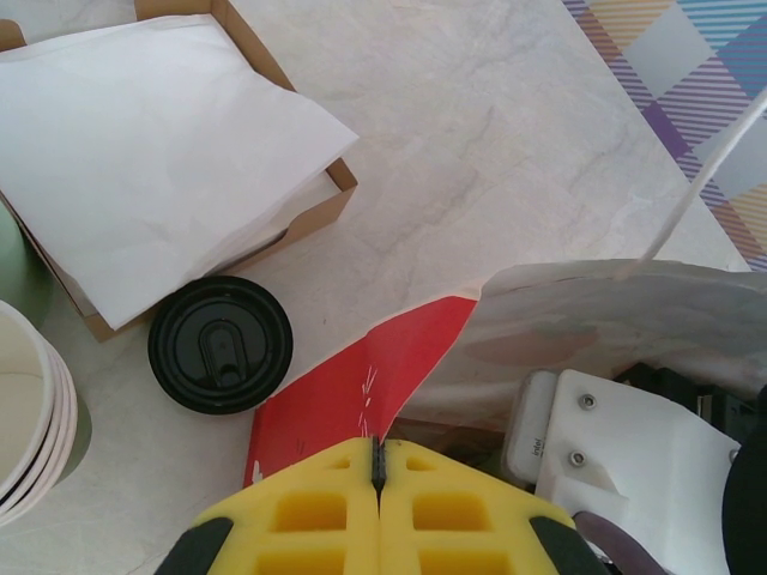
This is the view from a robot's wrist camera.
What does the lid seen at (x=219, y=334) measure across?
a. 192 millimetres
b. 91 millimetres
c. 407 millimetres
b
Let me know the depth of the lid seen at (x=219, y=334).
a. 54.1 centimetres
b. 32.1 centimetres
b
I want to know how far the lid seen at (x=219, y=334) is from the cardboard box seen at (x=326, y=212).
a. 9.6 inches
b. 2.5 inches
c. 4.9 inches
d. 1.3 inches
c
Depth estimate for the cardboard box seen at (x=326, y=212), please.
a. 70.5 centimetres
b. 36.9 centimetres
b
